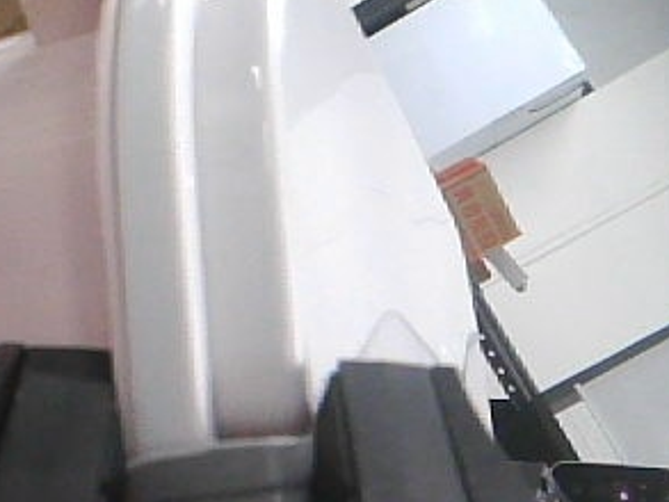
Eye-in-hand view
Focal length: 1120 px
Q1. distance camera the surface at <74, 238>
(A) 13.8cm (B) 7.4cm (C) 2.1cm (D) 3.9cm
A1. (A) 13.8cm

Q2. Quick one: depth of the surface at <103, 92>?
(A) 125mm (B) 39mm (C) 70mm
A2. (A) 125mm

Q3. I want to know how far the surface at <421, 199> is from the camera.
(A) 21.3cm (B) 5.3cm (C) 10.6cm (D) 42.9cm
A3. (A) 21.3cm

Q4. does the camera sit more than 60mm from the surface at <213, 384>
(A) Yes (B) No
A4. (A) Yes

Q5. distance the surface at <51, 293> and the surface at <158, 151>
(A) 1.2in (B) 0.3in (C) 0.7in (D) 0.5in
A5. (A) 1.2in

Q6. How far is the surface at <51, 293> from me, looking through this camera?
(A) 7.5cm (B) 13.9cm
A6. (B) 13.9cm

